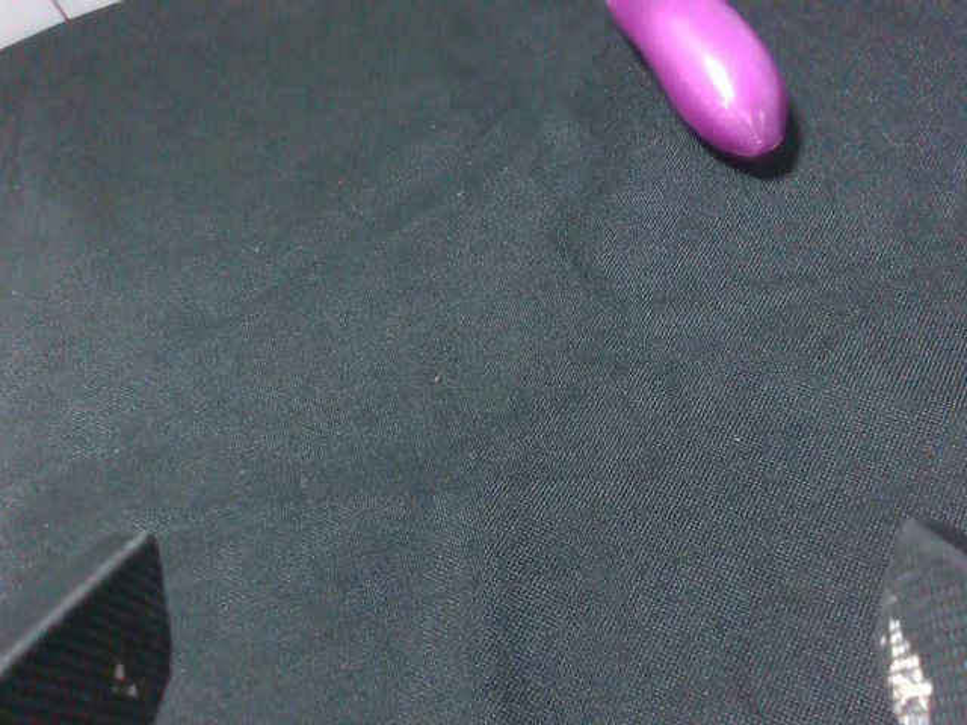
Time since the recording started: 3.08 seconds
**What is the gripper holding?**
Nothing

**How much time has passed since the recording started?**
3.08 seconds have passed since the recording started.

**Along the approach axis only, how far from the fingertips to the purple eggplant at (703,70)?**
14.0 in

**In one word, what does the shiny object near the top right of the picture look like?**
Eggplant

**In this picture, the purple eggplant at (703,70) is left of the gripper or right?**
Right

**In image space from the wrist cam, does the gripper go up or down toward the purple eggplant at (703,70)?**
Up

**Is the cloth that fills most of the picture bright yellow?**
No, the cloth is dark grey or black.

